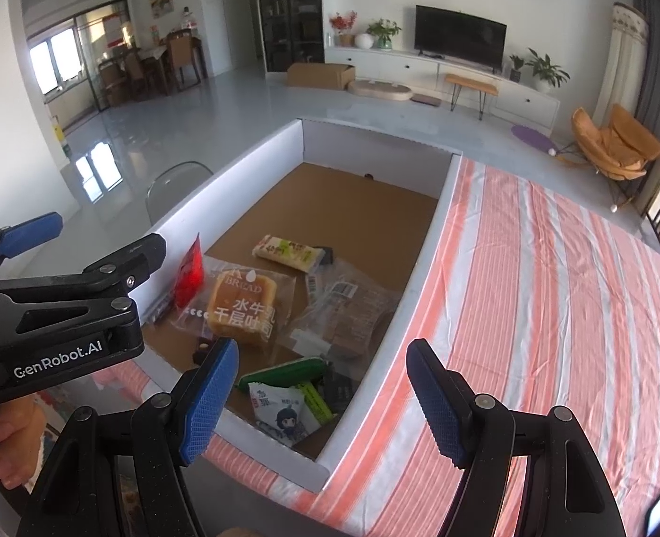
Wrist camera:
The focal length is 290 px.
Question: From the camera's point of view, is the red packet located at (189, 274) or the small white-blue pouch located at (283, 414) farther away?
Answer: the red packet

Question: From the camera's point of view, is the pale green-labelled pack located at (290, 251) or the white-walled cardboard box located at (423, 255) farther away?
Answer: the pale green-labelled pack

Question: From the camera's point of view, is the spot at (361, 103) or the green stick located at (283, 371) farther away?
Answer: the spot at (361, 103)

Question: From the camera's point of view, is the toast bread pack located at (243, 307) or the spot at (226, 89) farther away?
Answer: the spot at (226, 89)

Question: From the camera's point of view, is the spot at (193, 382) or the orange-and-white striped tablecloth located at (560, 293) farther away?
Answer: the orange-and-white striped tablecloth located at (560, 293)

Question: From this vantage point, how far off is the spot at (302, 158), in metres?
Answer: 0.540 metres

